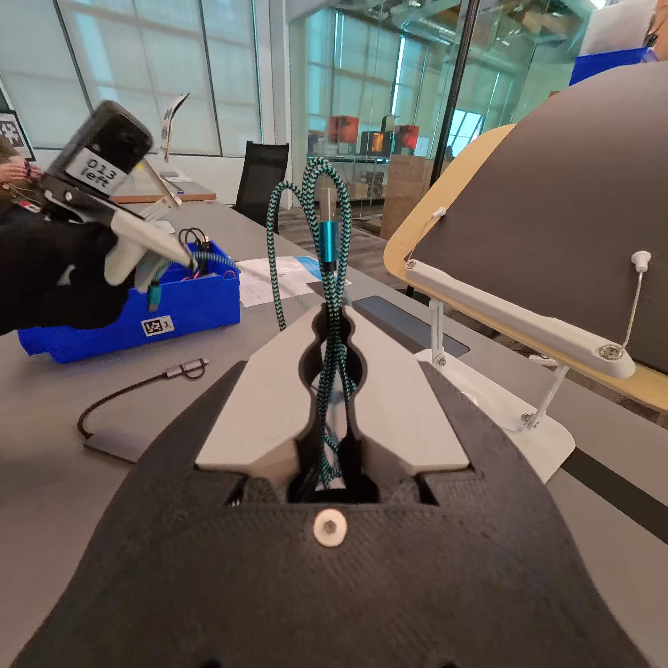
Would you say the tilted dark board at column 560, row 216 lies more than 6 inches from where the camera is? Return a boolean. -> True
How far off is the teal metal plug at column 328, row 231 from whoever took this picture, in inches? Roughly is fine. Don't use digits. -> Five inches.
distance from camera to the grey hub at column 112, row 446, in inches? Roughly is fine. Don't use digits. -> Twelve inches.
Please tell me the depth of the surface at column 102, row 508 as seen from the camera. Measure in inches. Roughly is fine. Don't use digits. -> Ten inches.
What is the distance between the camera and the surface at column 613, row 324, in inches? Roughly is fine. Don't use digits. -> Eight inches.
